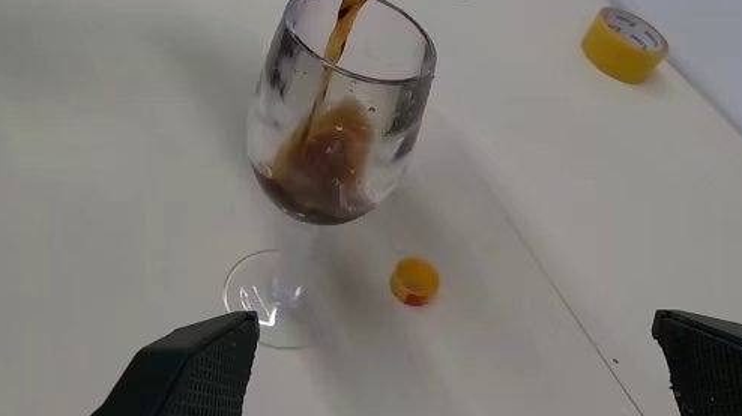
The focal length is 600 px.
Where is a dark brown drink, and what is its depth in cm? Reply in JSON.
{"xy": [346, 27], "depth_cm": 23.9}
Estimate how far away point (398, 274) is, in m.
0.371
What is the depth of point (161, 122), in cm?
39.7
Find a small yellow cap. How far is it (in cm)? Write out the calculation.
Pixel: (415, 281)
Edge pixels: (389, 281), (439, 281)
Size in the image = 439 − 389 = 50 px
True size ≈ 3.2 cm
Depth = focal length × true size / size in the image = 600 × 3.2 / 50 = 38.4 cm
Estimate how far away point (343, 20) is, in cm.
23.6
